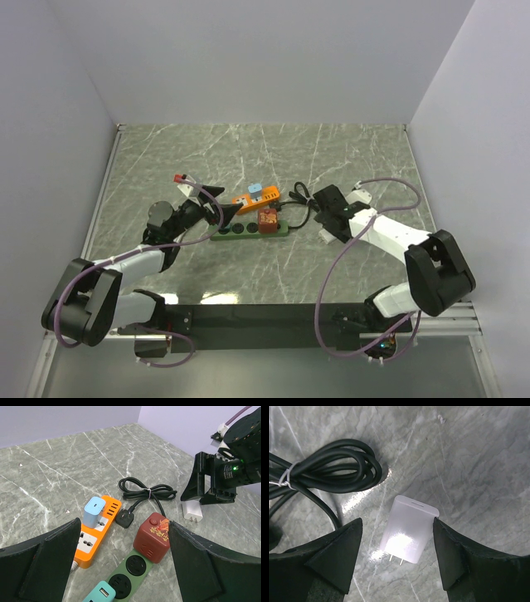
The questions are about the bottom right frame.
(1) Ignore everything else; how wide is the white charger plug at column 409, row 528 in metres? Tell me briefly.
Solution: The true width of the white charger plug at column 409, row 528 is 0.044 m.
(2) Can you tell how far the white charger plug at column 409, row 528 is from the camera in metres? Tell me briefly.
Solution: The depth of the white charger plug at column 409, row 528 is 0.156 m.
